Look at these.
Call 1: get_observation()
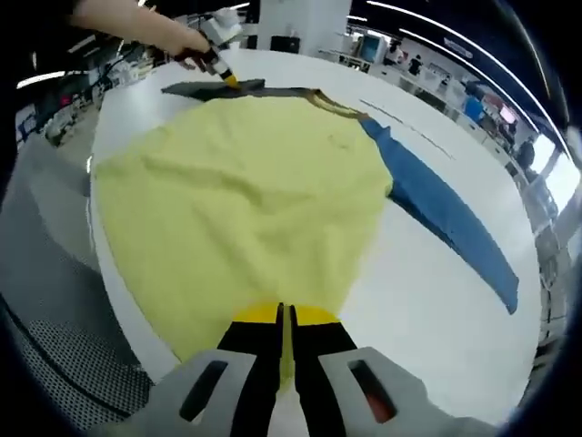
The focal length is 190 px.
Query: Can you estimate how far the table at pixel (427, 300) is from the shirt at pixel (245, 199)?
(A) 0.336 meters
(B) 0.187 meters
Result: (B) 0.187 meters
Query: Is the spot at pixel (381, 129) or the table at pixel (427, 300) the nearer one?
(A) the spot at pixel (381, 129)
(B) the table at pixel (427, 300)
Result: (B) the table at pixel (427, 300)
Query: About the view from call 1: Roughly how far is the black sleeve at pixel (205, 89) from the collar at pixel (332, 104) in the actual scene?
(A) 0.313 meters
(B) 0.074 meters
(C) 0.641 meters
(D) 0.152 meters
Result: (A) 0.313 meters
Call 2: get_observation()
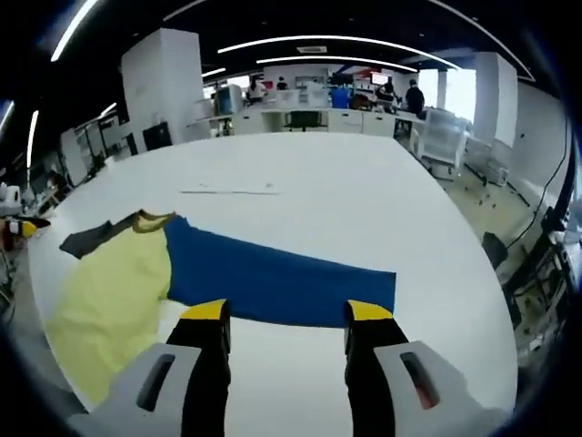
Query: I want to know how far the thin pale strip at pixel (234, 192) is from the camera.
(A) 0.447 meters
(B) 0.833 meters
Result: (A) 0.447 meters
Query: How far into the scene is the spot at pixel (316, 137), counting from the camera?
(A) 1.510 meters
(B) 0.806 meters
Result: (B) 0.806 meters
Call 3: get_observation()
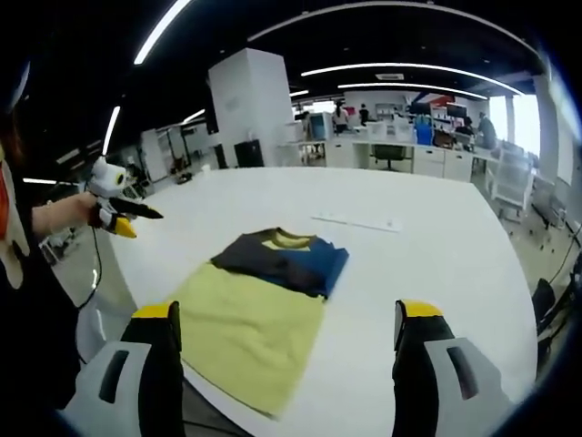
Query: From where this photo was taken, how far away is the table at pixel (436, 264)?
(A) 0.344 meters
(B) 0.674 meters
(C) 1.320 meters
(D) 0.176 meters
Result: (A) 0.344 meters
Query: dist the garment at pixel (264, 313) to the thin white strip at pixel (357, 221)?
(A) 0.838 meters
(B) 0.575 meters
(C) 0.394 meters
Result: (C) 0.394 meters
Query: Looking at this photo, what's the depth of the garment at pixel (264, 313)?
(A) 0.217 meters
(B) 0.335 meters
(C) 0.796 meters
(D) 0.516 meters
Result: (B) 0.335 meters
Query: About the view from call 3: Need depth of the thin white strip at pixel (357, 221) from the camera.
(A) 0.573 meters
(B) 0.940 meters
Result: (A) 0.573 meters
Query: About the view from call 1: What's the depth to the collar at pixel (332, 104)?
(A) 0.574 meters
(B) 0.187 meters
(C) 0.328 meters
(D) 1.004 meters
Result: (C) 0.328 meters
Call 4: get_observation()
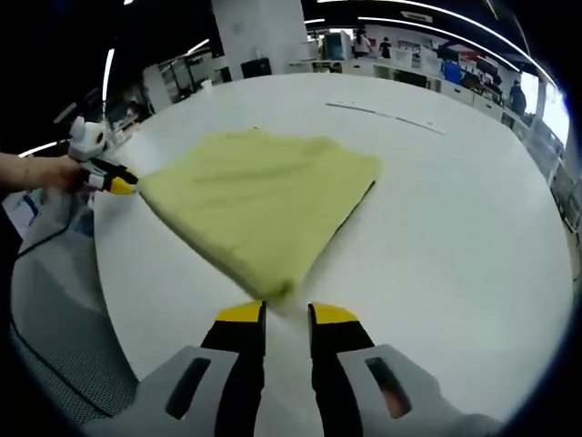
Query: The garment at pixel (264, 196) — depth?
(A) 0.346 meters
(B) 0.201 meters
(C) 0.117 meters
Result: (B) 0.201 meters
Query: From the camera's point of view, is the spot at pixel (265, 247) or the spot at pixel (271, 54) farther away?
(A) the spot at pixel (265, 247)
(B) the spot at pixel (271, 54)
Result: (B) the spot at pixel (271, 54)
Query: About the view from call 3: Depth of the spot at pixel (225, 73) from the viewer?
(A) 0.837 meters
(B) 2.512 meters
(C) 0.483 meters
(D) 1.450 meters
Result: (B) 2.512 meters
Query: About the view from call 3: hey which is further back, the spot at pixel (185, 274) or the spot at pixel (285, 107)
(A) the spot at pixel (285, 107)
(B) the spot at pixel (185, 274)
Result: (A) the spot at pixel (285, 107)
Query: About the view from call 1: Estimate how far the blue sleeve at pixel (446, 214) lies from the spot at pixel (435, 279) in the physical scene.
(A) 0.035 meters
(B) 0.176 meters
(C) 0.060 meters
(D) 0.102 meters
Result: (D) 0.102 meters
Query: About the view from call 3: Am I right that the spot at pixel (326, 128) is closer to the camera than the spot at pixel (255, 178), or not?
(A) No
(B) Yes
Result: (A) No
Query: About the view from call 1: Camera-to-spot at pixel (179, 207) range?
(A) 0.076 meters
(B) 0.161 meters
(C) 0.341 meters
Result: (B) 0.161 meters
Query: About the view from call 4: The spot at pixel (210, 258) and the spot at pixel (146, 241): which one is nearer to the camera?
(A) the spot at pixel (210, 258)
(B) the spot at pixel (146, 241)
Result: (A) the spot at pixel (210, 258)
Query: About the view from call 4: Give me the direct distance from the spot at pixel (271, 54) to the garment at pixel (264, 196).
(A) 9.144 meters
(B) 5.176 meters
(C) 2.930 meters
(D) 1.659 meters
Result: (C) 2.930 meters
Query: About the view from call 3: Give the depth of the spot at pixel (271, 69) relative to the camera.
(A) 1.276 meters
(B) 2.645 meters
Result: (B) 2.645 meters
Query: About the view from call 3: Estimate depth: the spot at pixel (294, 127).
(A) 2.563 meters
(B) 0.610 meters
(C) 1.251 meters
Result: (A) 2.563 meters
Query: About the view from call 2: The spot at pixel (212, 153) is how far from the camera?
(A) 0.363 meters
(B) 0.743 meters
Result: (B) 0.743 meters
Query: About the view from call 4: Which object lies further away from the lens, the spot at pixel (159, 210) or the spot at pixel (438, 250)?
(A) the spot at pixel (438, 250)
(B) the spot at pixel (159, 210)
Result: (B) the spot at pixel (159, 210)
